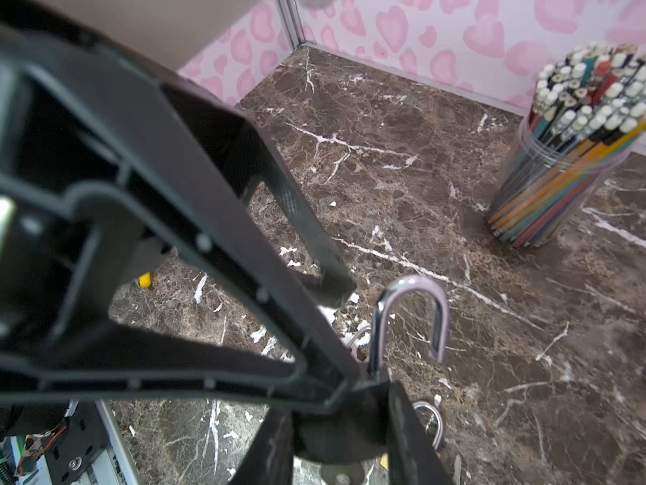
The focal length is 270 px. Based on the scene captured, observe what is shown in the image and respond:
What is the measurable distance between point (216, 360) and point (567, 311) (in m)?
0.38

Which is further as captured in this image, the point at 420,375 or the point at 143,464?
the point at 143,464

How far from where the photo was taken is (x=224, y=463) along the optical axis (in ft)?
1.05

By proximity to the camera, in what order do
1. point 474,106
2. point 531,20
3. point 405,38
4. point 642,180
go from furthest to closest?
point 405,38 → point 474,106 → point 531,20 → point 642,180

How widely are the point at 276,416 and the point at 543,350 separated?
329mm

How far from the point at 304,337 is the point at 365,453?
0.150 feet

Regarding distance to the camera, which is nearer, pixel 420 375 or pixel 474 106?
pixel 420 375

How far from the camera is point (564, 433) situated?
0.25m

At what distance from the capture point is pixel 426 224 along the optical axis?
0.38 meters

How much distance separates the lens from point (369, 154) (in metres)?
0.46

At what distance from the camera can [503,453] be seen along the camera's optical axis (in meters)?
0.25

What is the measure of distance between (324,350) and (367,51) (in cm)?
67.8

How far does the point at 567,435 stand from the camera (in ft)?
0.81

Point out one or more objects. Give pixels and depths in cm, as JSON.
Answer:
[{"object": "dark padlock", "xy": [411, 319], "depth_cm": 33.0}]

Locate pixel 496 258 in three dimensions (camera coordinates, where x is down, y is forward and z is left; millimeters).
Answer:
(18, 332, -220)

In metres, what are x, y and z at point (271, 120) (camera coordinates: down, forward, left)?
(-0.239, 0.575, 0.106)

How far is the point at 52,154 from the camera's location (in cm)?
4.3

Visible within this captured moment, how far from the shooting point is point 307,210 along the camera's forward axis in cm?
11.3
